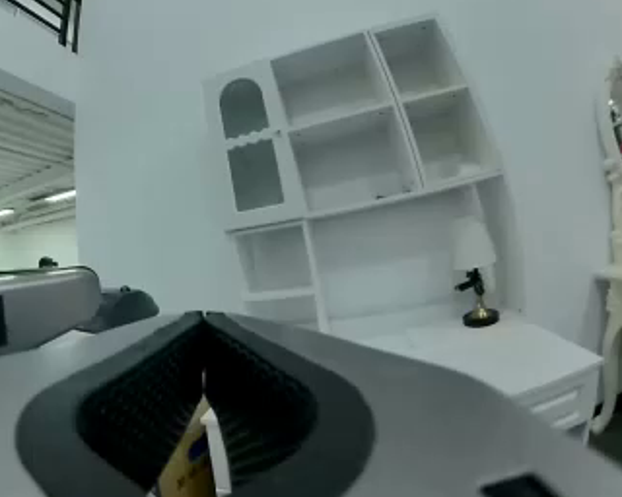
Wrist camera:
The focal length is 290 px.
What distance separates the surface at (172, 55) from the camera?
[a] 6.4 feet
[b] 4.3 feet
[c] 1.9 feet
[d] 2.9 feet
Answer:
[b] 4.3 feet
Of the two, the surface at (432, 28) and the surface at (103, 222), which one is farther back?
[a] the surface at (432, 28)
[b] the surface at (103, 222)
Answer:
[b] the surface at (103, 222)
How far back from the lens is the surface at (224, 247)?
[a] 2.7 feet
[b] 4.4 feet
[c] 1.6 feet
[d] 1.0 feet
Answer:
[b] 4.4 feet
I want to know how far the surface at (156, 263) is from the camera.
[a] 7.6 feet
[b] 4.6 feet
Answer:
[b] 4.6 feet
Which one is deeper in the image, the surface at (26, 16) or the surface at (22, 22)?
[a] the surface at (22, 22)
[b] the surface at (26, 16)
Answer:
[b] the surface at (26, 16)
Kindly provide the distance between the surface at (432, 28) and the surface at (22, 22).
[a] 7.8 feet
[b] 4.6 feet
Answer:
[a] 7.8 feet
